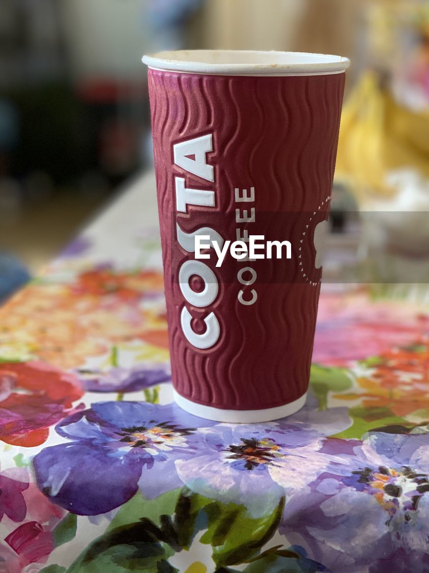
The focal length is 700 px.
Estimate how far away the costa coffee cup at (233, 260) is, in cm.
42.1
